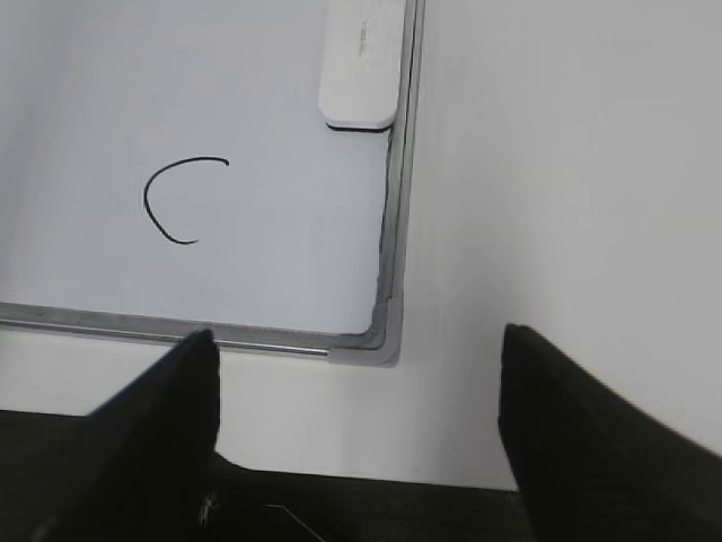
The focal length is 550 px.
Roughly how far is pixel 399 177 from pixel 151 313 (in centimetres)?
20.6

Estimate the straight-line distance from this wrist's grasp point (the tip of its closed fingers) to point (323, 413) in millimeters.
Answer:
265

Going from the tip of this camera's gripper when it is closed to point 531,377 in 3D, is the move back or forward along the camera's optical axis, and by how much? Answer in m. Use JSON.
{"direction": "back", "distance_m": 0.019}

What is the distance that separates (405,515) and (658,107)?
0.358 metres

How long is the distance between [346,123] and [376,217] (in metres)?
0.078

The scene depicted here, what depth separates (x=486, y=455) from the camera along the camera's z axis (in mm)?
356

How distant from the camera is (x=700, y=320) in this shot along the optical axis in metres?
0.380

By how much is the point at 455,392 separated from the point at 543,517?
0.276 metres

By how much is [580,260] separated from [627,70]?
0.172m

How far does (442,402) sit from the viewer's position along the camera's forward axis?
1.211 ft

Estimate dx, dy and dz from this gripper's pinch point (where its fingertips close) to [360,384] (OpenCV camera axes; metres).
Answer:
(-0.001, 0.066, 0.255)

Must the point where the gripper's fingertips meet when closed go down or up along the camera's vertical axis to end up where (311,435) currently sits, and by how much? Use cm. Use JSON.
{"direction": "down", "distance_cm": 9.7}

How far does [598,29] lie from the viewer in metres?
0.469

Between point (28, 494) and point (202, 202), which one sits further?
point (202, 202)

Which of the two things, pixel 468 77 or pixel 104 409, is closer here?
pixel 104 409

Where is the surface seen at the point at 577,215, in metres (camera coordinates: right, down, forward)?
(0.158, -0.026, 0.412)

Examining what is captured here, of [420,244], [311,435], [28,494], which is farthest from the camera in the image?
[420,244]

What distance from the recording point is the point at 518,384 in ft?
0.359

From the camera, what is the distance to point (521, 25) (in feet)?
1.557

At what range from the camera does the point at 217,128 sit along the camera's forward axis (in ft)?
1.460

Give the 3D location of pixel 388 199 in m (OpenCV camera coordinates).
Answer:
(0.019, -0.038, 0.414)

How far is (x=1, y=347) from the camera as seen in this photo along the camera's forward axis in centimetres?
39.8

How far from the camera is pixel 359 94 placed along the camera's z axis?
0.431 meters

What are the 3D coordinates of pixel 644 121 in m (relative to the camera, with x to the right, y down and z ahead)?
(0.220, -0.101, 0.436)

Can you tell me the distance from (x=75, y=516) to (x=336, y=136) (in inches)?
15.55

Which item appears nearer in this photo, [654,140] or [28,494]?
[28,494]

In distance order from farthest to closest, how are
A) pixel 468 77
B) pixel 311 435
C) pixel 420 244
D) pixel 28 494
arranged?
pixel 468 77 → pixel 420 244 → pixel 311 435 → pixel 28 494
